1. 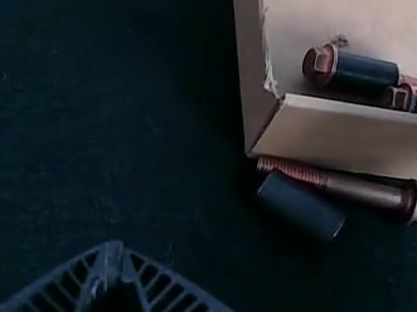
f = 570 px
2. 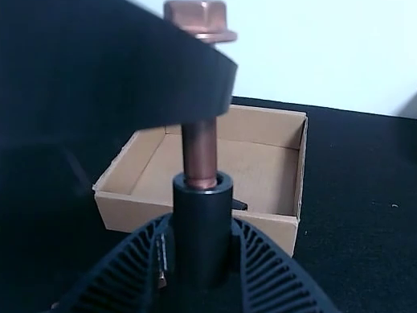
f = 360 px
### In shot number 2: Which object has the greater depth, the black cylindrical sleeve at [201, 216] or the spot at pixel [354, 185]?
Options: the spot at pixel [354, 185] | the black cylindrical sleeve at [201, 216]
the spot at pixel [354, 185]

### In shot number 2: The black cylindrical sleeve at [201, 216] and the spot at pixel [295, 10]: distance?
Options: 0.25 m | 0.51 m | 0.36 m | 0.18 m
0.36 m

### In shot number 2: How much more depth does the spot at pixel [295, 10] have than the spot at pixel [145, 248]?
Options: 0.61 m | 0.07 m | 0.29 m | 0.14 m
0.29 m

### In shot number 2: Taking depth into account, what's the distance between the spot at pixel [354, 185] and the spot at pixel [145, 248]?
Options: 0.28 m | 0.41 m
0.28 m

